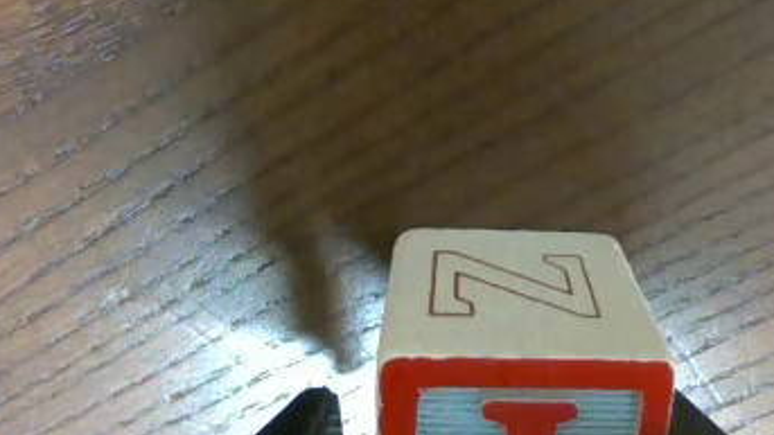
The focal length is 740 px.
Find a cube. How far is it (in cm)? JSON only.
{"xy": [526, 373], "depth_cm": 7.3}
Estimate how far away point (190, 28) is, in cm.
8.9
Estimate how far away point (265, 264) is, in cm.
10.0
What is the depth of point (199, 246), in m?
0.098
